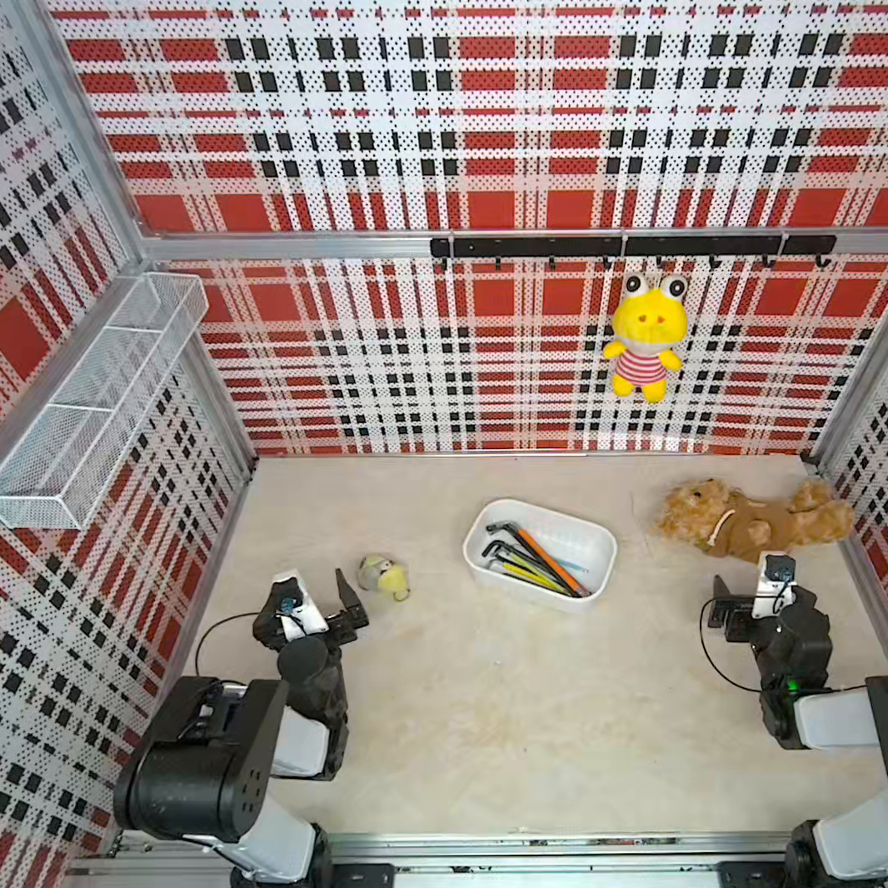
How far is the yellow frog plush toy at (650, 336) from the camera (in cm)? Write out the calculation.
Edges: (615, 333), (684, 340)
Actual span ≈ 11.2 cm
Span in the image = √((684 − 615)² + (340 − 333)²) = 69 px
Focal length ≈ 610 px
Distance = focal length × actual span ÷ span in the image = 610 × 11.2 ÷ 69 = 99.0 cm
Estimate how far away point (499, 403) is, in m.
1.21
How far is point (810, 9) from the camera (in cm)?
71.9
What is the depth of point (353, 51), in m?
0.75
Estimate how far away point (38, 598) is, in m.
0.73
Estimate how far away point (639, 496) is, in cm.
118.7
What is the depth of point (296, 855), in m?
0.63
